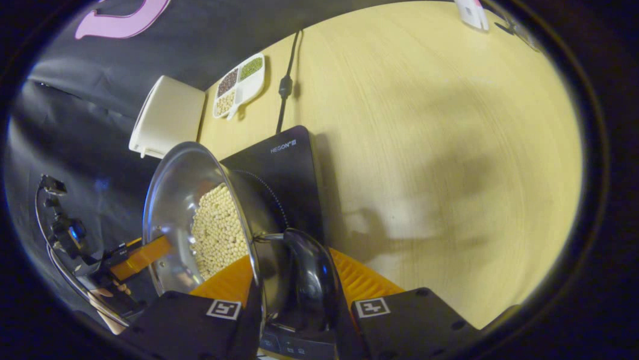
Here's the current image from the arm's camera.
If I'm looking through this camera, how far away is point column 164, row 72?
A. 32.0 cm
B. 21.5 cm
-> A
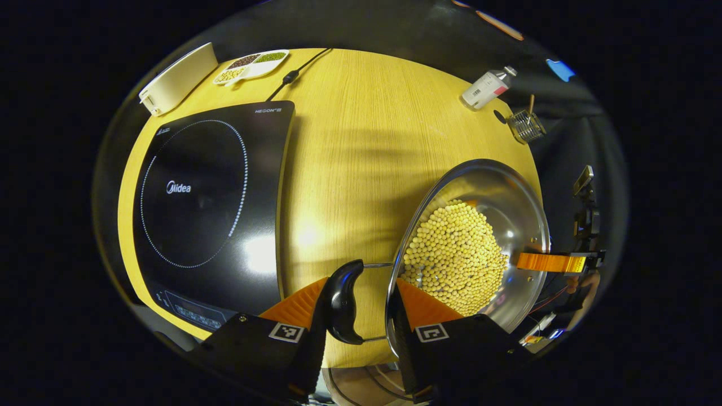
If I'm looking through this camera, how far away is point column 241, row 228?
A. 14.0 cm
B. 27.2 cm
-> A
